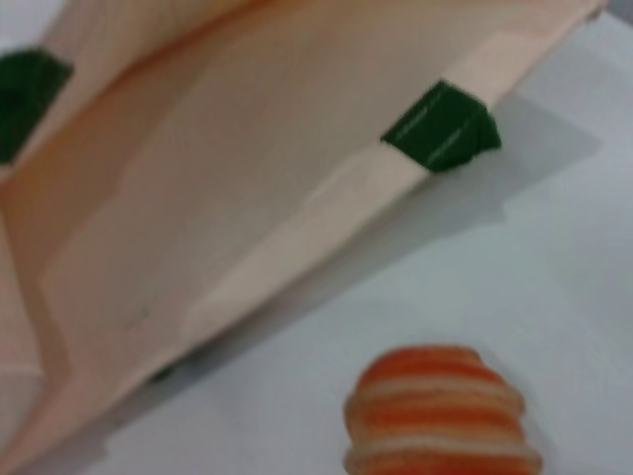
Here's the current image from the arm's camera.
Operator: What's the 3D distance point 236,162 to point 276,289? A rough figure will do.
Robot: 86mm
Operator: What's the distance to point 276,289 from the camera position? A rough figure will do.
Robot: 257mm
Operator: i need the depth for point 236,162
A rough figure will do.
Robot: 312mm
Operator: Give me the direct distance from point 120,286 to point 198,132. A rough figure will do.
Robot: 102mm
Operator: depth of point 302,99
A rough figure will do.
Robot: 328mm
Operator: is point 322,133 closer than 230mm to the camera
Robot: No
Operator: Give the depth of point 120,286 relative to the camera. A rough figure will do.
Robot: 271mm
